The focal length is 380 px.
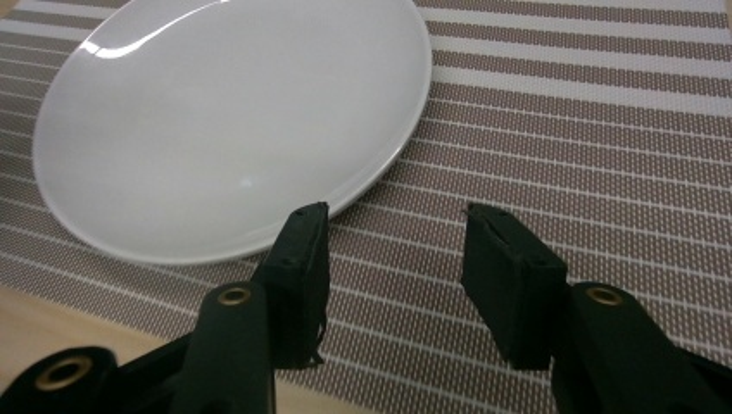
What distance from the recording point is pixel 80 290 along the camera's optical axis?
0.538 feet

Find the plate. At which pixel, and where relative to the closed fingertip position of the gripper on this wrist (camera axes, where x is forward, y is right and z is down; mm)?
(225,121), offset (84, -82, -51)

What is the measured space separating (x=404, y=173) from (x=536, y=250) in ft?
0.334

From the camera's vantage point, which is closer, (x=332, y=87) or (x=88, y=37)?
(x=332, y=87)

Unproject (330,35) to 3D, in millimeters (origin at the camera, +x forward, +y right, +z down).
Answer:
(214, -20, -98)

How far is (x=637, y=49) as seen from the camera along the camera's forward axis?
0.606 ft

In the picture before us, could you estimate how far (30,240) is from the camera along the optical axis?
17.9cm

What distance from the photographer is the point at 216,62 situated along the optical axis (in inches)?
8.58

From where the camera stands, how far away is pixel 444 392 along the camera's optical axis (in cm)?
12.9

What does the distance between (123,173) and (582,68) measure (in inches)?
9.27

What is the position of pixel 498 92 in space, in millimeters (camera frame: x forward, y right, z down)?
(183, 65, -56)

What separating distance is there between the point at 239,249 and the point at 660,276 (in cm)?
15.7

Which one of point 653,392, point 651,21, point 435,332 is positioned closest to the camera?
point 653,392

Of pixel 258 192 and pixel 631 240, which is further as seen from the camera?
pixel 258 192

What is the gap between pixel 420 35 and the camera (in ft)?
0.602

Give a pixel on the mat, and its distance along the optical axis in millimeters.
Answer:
(586, 130), 168 millimeters

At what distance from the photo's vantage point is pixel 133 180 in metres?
0.186

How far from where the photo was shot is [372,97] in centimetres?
18.8

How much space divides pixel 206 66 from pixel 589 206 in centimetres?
21.2
